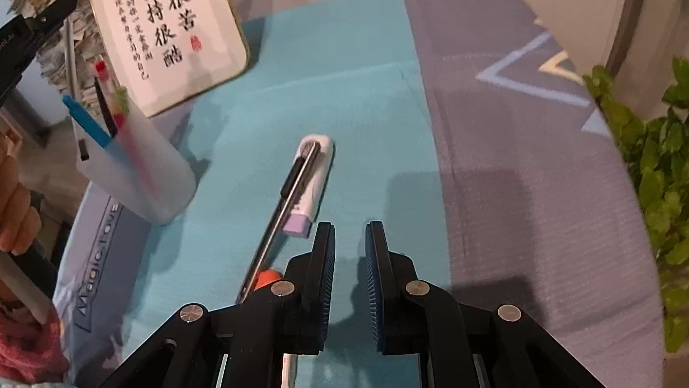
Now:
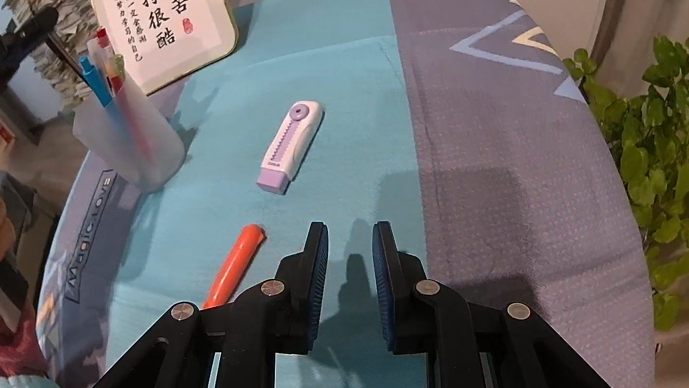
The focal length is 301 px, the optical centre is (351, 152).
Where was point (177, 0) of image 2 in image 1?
[184, 16]
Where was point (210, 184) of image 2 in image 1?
[223, 221]
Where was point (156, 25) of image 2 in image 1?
[162, 42]
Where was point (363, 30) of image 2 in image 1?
[382, 52]
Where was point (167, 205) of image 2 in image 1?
[179, 239]
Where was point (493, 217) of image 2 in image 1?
[519, 266]
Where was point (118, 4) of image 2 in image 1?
[123, 19]
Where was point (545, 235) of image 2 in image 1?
[568, 283]
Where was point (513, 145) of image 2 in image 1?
[540, 186]
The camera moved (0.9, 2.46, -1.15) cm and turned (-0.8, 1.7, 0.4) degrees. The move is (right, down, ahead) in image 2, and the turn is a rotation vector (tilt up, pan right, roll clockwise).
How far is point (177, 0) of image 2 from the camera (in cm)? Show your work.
Same point in image 1: (184, 16)
Lens distortion: too large to triangulate
Estimated depth ≈ 28.6 cm
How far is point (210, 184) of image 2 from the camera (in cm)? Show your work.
Same point in image 1: (223, 221)
Lens distortion: too large to triangulate
Estimated depth ≈ 22.0 cm
